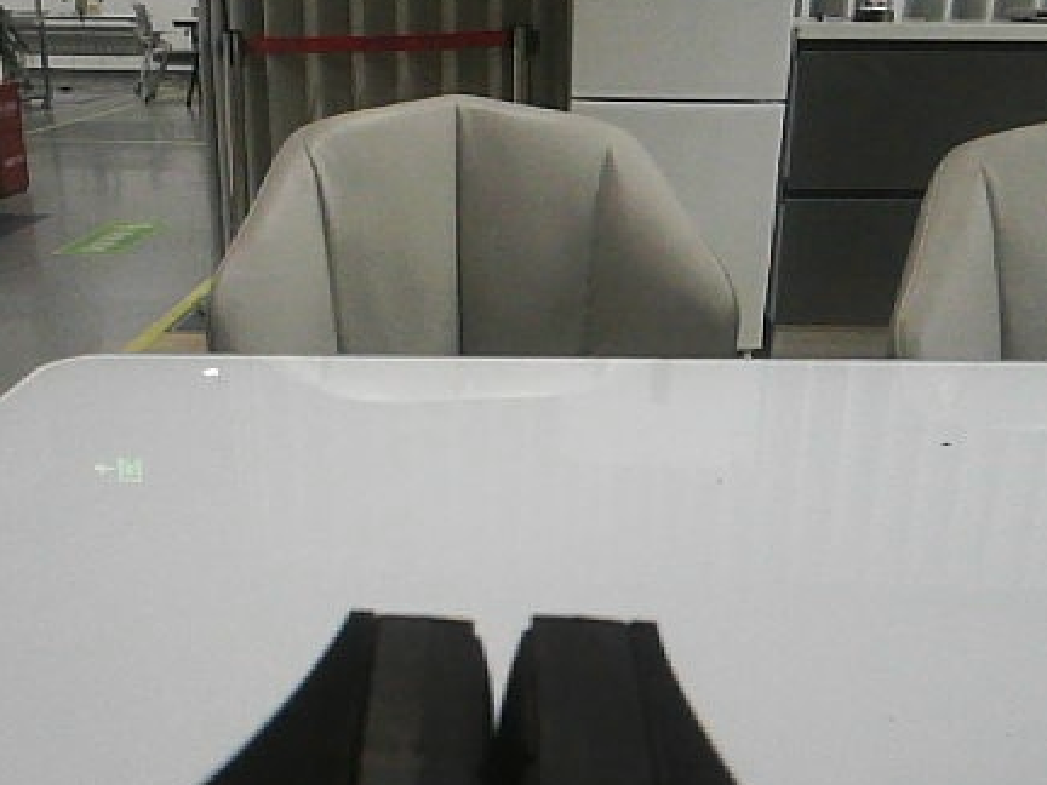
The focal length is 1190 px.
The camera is 10.4 inches above the tabletop.
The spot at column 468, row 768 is 8.2 inches above the tabletop.
